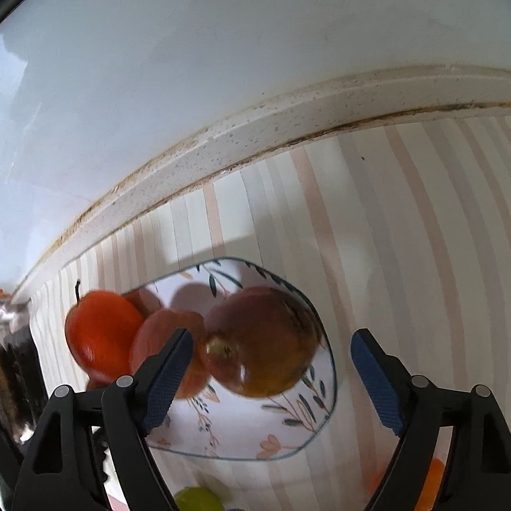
Operator: Planning a pinch grasp: is the dark red apple narrower than the 0.1 m finger gap? Yes or no?
Robot: Yes
Operator: From where this photo was taken, how far away is the dark red apple in m?
Robot: ~0.113 m
